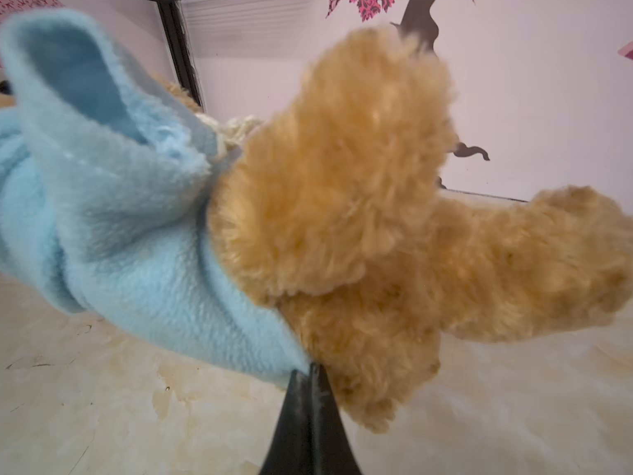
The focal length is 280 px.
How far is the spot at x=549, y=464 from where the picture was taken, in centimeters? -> Estimated at 20.4 centimeters.
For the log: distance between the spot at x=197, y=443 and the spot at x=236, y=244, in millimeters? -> Approximately 228 millimeters.
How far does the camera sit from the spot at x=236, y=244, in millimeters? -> About 66 millimeters from the camera.
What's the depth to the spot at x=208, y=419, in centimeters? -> 23.5 centimeters.
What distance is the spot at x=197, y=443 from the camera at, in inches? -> Approximately 8.7 inches.
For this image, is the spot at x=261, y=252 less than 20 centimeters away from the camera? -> yes
